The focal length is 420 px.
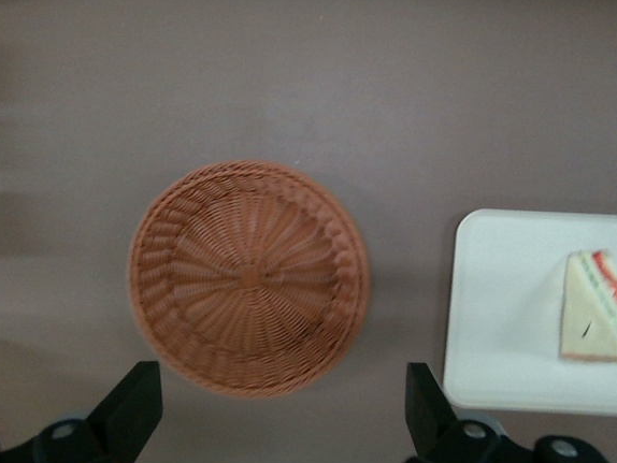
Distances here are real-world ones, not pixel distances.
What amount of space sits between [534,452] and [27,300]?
0.652 meters

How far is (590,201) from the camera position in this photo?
0.526 meters

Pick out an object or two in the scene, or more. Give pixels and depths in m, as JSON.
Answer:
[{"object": "sandwich", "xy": [605, 309], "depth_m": 0.480}, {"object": "reddish-brown woven basket", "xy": [248, 277], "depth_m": 0.544}, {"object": "cream tray", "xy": [503, 315], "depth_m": 0.544}]

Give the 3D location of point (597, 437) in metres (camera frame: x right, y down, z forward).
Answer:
(0.395, 0.283, 0.557)

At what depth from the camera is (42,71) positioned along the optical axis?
1.788 feet

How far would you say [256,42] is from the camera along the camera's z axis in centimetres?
52.8

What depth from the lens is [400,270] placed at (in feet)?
1.794

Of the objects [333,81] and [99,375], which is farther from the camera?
[99,375]

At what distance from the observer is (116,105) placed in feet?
1.785

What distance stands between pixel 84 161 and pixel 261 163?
0.252 metres

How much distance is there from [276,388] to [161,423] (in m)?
0.195

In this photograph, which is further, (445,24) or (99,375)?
(99,375)

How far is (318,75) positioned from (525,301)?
15.69 inches

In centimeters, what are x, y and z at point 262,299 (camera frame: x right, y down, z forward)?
(-5.9, 8.9, 54.7)

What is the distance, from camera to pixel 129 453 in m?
0.125

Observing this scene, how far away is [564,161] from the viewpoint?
524 mm

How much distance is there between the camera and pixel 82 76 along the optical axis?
1.782 feet

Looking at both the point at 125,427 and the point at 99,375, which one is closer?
the point at 125,427
